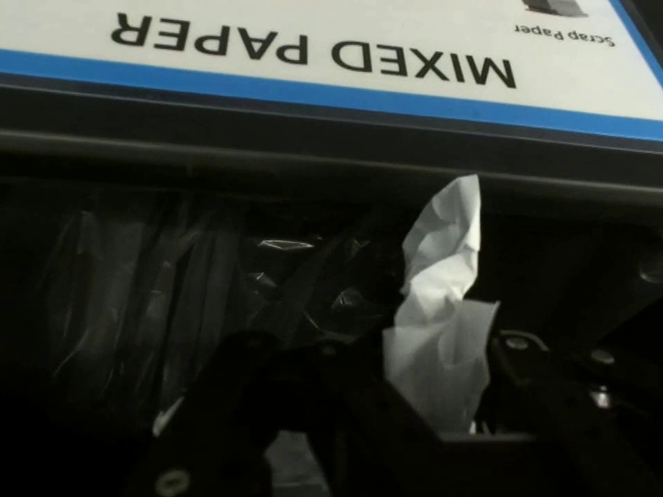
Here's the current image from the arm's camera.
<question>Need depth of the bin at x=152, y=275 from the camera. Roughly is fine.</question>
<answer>about 20 inches</answer>
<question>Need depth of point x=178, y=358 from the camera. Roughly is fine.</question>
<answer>about 20 inches</answer>
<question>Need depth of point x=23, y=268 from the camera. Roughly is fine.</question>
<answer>about 13 inches</answer>
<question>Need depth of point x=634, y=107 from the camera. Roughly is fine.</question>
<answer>about 8 inches</answer>
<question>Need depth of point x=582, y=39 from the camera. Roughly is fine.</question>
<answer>about 9 inches</answer>
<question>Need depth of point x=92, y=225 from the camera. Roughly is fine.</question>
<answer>about 16 inches</answer>
